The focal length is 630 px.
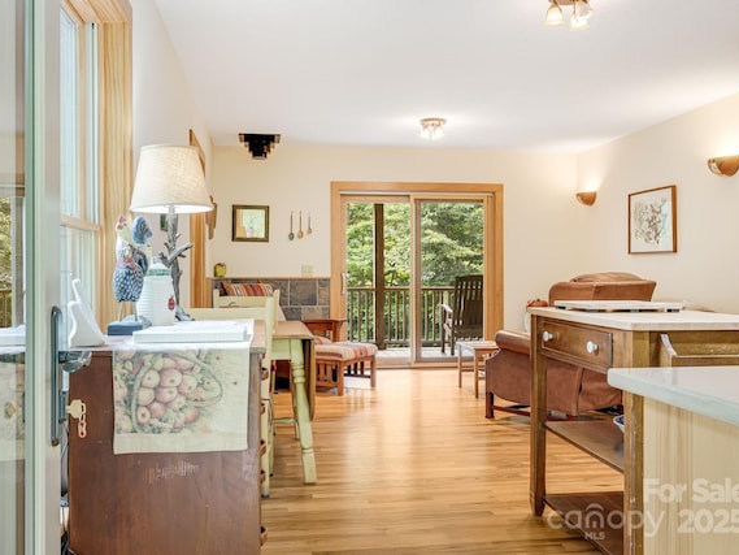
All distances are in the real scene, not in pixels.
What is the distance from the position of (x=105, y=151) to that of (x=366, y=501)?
186 centimetres

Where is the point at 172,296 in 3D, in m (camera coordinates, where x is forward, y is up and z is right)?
(2.07, -0.06, -0.65)

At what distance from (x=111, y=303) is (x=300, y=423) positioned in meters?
1.14

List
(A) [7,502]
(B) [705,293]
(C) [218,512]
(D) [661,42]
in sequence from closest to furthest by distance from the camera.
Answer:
1. (A) [7,502]
2. (C) [218,512]
3. (D) [661,42]
4. (B) [705,293]

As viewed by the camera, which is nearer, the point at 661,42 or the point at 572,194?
the point at 661,42

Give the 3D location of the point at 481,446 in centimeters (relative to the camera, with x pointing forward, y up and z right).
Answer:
(381, -101, 67)

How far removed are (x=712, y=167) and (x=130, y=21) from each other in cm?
420

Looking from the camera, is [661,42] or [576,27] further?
[661,42]

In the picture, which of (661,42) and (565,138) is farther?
(565,138)

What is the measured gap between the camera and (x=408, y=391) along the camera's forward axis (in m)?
5.56

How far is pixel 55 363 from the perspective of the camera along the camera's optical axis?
991mm

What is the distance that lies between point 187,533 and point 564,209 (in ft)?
20.4

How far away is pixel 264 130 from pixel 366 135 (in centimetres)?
98

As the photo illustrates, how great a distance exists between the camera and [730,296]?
4736mm

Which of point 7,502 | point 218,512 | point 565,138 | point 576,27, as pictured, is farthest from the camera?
point 565,138

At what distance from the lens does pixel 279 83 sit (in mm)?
4441

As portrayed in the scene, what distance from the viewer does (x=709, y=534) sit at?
94 centimetres

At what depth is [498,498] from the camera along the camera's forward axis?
2.92 metres

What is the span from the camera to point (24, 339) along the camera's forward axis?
95 centimetres

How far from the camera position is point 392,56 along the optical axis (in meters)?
3.88

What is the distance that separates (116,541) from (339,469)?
6.18 ft

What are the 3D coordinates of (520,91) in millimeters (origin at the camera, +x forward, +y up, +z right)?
(4624, 1350, 1095)

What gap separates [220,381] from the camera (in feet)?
5.04
